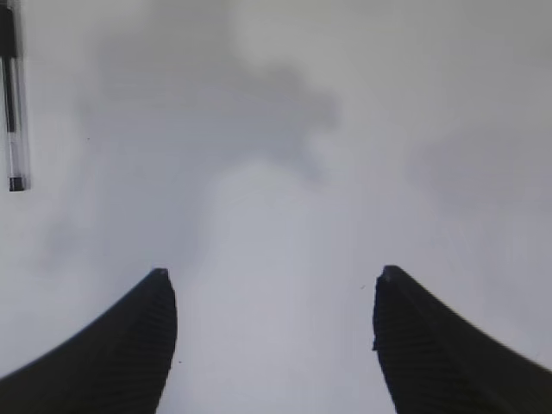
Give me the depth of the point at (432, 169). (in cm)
Approximately 29.5 centimeters
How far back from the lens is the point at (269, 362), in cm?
Approximately 28.6 centimeters
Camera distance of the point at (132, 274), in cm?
Approximately 27.7 centimeters
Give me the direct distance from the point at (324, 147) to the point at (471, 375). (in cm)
Approximately 22.7 centimeters
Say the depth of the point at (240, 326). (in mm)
Approximately 284 millimeters
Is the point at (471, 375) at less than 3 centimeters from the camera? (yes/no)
No
